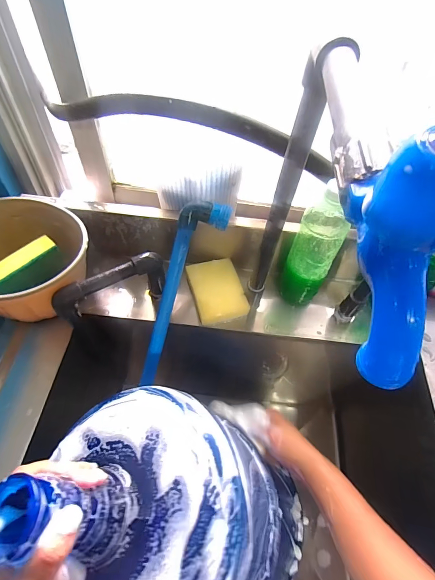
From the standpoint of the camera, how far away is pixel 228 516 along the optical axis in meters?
0.290

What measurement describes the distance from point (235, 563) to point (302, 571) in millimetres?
471

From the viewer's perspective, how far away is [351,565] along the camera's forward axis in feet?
1.125

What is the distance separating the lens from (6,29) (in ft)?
1.395

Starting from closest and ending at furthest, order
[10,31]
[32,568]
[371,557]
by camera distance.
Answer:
[32,568]
[371,557]
[10,31]

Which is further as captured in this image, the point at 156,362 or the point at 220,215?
the point at 156,362

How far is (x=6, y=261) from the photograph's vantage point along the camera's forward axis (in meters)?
0.450

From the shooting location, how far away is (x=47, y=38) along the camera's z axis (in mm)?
428

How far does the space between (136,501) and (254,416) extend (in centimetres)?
21.3

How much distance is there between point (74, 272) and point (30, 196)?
0.150 m

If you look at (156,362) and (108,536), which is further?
(156,362)

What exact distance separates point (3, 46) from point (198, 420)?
531 mm

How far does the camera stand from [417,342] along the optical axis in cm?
11.9

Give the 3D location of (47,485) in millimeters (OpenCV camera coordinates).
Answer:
(-127, 145, 242)

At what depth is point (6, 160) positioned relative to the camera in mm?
483

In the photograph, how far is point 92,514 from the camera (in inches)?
10.51

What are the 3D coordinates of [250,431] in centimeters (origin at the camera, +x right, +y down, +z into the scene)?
(4.6, 19.7, 45.5)

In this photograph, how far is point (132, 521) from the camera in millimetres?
287

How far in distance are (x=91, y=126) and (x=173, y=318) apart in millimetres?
346

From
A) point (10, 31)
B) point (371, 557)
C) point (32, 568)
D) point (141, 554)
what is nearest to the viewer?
point (32, 568)

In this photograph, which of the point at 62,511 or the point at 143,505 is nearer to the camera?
the point at 62,511

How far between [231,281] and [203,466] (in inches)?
10.77

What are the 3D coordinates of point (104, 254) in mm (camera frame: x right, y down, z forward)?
(-189, -60, 545)
